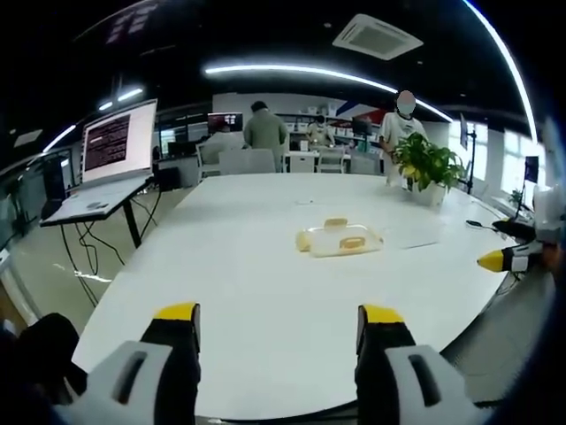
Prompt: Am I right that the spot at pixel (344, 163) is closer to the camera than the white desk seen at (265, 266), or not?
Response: no

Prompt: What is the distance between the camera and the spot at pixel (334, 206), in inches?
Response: 24.7

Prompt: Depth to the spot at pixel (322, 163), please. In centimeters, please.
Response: 313.1

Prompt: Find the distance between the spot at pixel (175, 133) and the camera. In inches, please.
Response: 169.3

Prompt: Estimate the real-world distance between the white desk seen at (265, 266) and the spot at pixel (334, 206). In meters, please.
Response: 0.383

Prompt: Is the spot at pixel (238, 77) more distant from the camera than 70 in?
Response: yes

